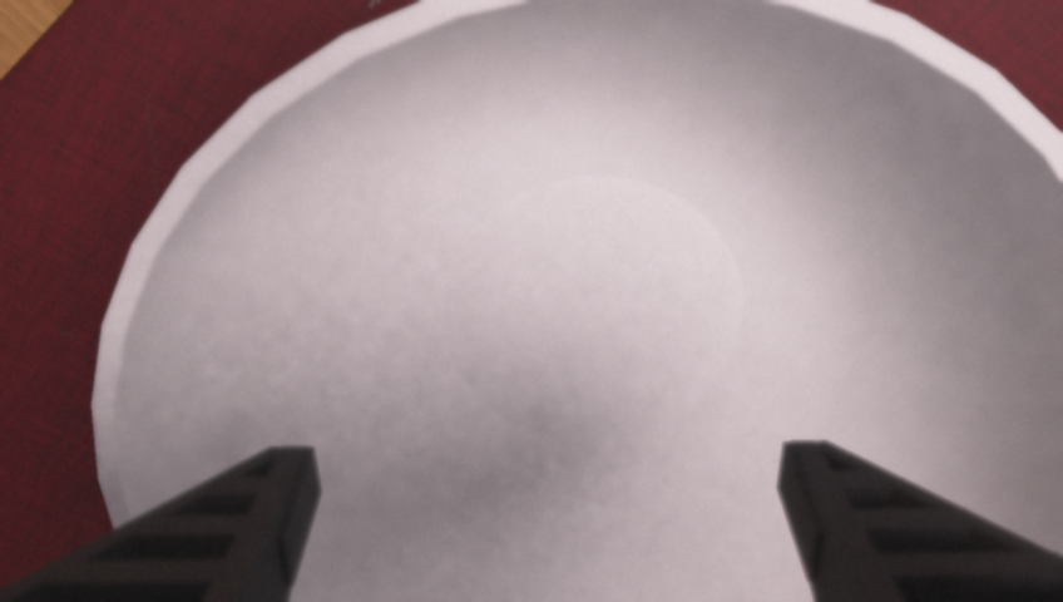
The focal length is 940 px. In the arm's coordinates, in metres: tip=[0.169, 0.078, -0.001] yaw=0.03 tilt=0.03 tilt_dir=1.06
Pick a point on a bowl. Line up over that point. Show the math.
Bowl: at (599, 295)
Spot straight below the gripper: (539, 261)
Gap right in the image ≈ 0.012 m
Gap up in the image ≈ -0.007 m
Image right, in the arm's axes = (cos(yaw), sin(yaw)) = (cos(0.03), sin(0.03)) = (1.000, 0.030)
Image up, in the arm's axes = (-sin(yaw), cos(yaw)) = (-0.030, 1.000)
Move = gap right × image right + gap up × image up = 0.012 × (1.000, 0.030) + (-0.007) × (-0.030, 1.000) = (0.012, -0.007) m
Target = tip + move = (0.169, 0.078) + (0.012, -0.007) = (0.181, 0.071) m
Distance to move = √(0.012² + (-0.007)²) = 0.014 m
Lined up before moving (within 0.02 m)? 0.014 < 0.02, so yes
